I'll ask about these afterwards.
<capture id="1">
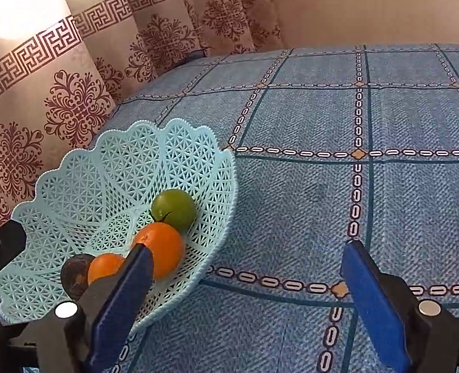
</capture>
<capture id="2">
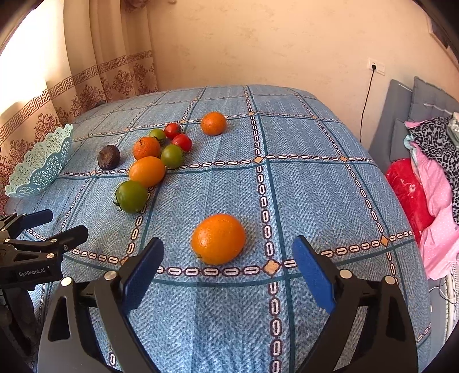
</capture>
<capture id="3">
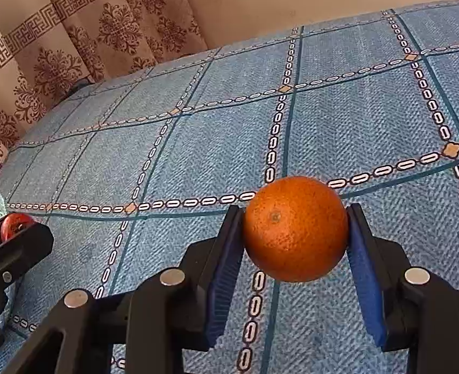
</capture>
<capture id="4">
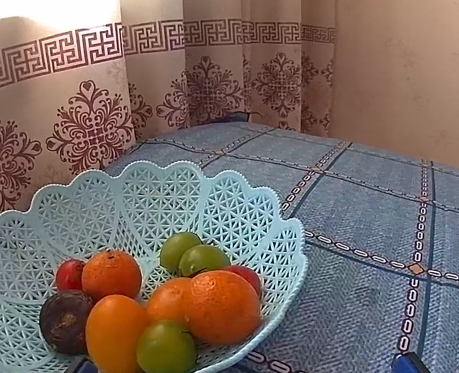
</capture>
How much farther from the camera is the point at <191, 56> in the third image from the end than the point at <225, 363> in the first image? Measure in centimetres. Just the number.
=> 69.6
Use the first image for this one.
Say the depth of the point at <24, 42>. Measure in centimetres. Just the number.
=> 34.4
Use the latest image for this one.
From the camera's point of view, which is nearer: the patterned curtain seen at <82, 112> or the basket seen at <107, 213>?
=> basket
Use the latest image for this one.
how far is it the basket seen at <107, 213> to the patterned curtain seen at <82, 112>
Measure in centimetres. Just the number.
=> 21.1
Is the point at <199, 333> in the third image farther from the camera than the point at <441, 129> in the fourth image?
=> No
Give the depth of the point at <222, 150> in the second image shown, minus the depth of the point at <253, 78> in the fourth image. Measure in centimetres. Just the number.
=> -57.3
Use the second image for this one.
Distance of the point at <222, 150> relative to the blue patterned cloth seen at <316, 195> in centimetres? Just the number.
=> 13.0
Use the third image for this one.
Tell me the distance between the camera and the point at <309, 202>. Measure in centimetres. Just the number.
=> 10.4
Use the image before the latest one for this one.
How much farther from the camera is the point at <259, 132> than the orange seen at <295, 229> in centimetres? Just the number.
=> 17.1
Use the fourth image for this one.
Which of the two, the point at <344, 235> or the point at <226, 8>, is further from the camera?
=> point at <226, 8>
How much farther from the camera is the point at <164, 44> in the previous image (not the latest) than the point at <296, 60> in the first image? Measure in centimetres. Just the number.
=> 59.8
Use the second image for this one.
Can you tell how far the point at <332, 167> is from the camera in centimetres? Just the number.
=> 19.5
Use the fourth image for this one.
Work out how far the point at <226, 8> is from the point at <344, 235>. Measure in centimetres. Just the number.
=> 48.5
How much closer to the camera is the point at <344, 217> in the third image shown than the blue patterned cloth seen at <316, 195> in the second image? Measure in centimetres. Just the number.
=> 6.1
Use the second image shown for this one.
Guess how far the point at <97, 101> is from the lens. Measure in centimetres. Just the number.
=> 53.6
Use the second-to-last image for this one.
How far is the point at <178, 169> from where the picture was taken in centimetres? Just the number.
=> 28.3
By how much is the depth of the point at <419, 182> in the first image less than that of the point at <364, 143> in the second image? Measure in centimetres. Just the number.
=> 91.3
